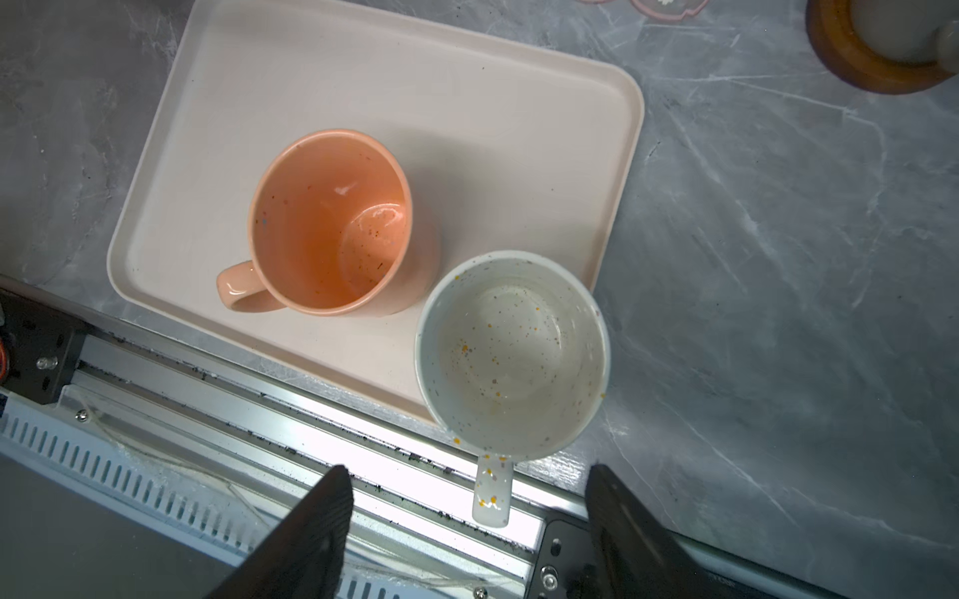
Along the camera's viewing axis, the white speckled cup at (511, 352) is 239 mm out.
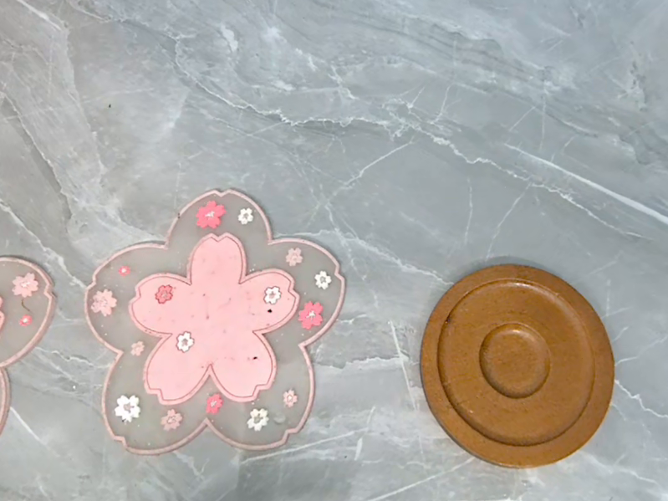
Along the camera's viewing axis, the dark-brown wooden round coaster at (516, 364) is 325 mm out.
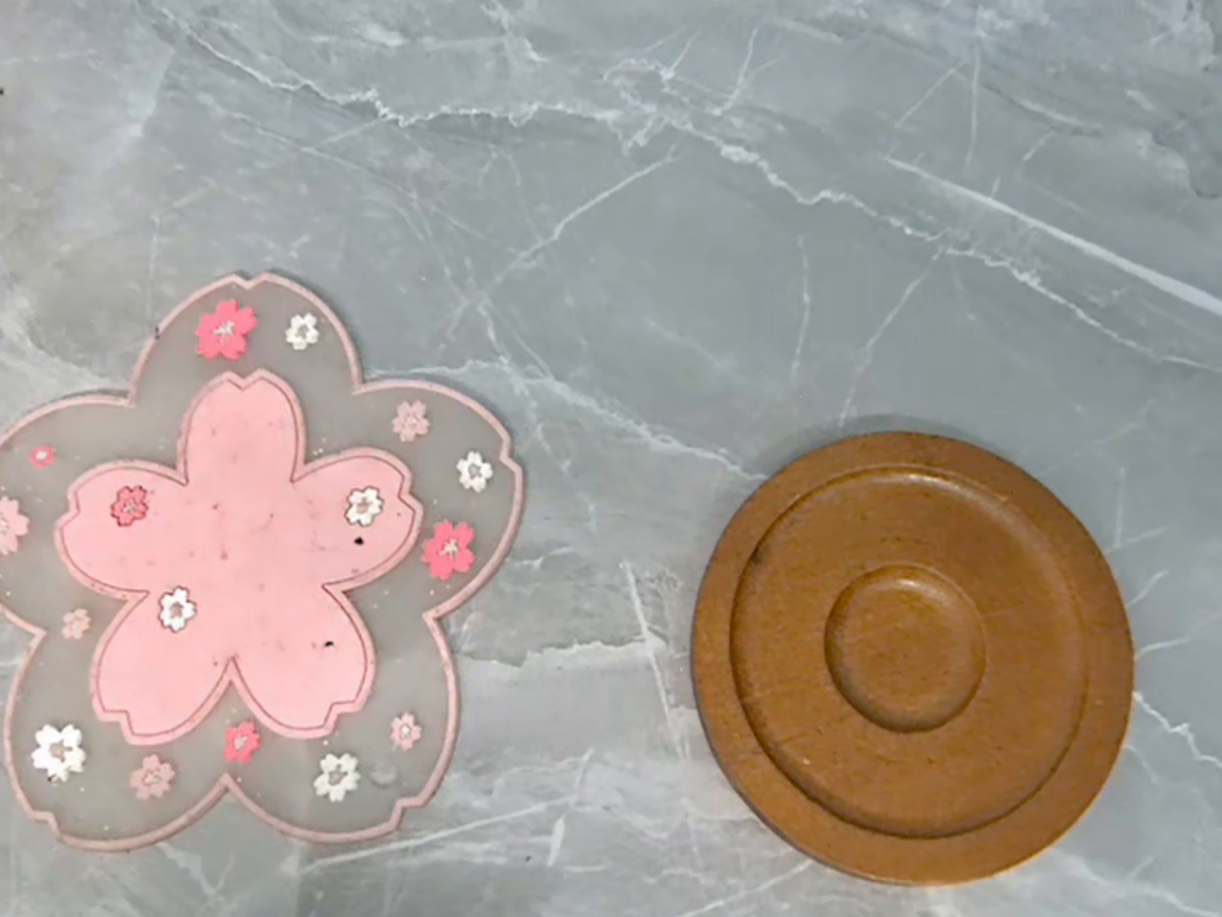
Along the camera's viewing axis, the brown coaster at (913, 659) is 291 mm out.
